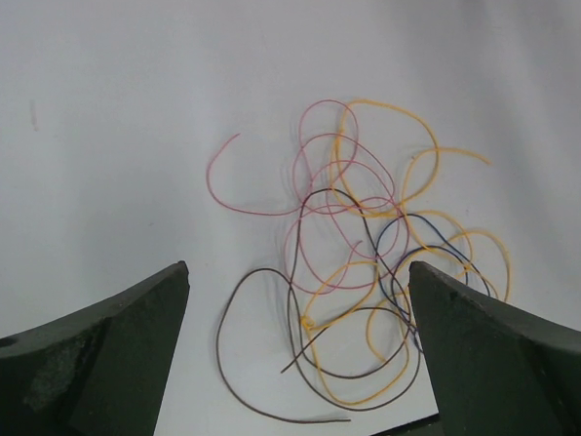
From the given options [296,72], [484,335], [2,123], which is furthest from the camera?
[296,72]

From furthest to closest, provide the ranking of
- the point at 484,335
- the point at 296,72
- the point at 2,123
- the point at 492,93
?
1. the point at 492,93
2. the point at 296,72
3. the point at 2,123
4. the point at 484,335

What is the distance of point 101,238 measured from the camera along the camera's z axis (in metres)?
0.305

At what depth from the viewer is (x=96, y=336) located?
8.4 centimetres

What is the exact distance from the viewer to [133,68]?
0.328 metres

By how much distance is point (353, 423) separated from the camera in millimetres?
334

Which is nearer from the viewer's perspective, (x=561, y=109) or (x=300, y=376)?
(x=300, y=376)

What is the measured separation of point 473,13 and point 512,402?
47.1cm

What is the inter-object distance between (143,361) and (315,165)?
272mm

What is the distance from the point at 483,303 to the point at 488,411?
0.083ft

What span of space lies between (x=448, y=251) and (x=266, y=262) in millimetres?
183

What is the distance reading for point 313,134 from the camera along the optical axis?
14.17 inches

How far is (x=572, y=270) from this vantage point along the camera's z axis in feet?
1.356

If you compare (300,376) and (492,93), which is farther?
(492,93)

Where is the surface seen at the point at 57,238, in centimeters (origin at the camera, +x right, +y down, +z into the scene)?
(-18.0, 1.6, 29.7)

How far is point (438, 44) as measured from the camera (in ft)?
1.339

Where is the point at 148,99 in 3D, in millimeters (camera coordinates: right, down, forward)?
(-121, -101, 328)

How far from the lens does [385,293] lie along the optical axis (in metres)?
0.354

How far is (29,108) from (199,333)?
0.223 metres

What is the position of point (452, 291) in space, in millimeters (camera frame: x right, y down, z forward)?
(47, 21, 108)

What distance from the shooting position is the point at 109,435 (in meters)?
0.089

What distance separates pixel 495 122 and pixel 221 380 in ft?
1.263

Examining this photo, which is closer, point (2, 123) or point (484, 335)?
point (484, 335)
